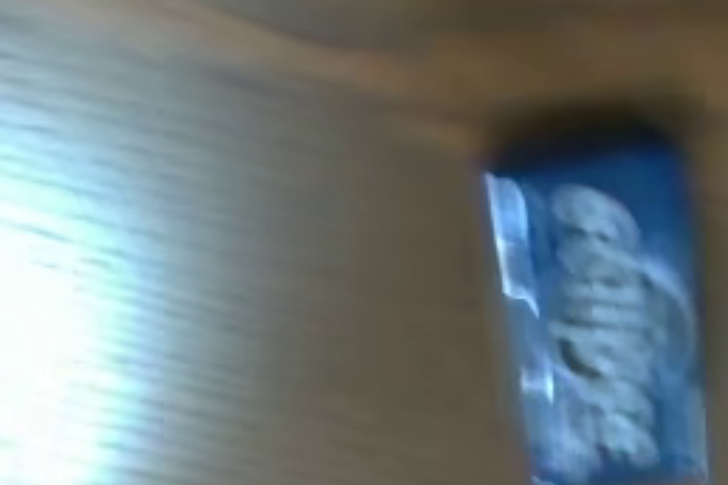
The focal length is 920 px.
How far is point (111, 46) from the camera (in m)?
0.196
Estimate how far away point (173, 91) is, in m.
0.199
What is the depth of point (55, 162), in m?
0.203
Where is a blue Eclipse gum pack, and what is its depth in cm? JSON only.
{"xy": [591, 210], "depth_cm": 18.5}
